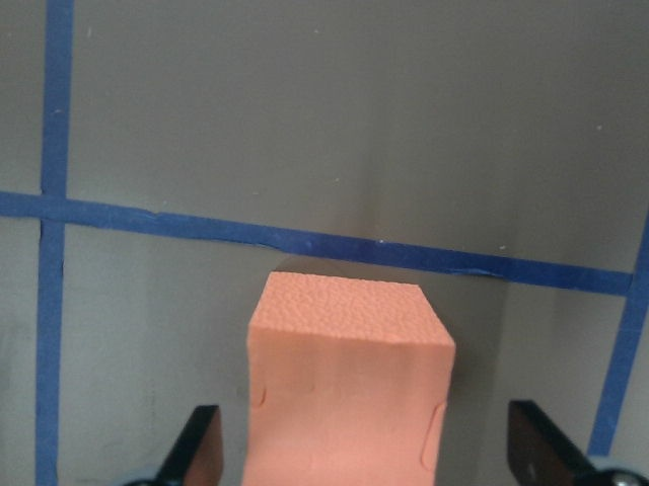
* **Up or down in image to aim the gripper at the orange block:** up
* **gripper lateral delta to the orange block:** left: 5mm
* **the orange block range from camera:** 132mm
